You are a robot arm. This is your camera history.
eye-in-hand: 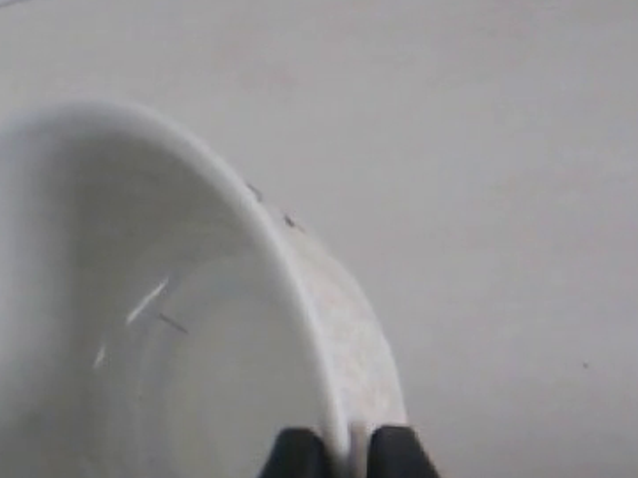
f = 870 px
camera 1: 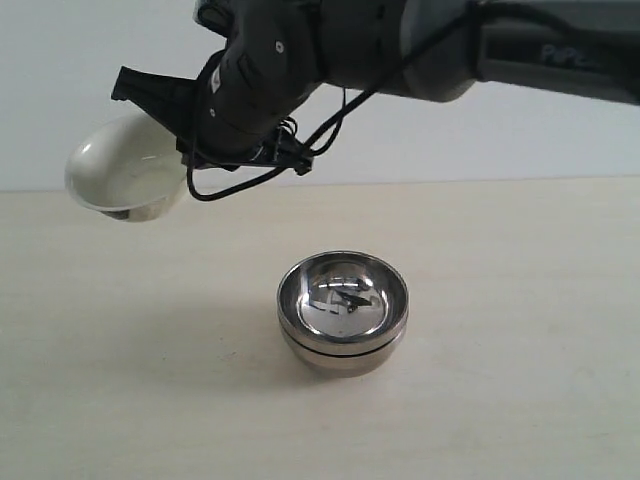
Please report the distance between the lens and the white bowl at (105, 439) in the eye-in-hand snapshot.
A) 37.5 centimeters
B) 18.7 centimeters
B)
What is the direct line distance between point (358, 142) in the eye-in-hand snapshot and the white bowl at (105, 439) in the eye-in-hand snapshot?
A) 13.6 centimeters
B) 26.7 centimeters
B)
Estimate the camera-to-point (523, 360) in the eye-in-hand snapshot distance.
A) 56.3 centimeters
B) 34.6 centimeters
B)
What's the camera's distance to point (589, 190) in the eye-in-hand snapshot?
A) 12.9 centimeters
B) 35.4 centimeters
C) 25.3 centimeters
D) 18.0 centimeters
B)
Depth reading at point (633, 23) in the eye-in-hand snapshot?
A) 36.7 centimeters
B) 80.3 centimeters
A)
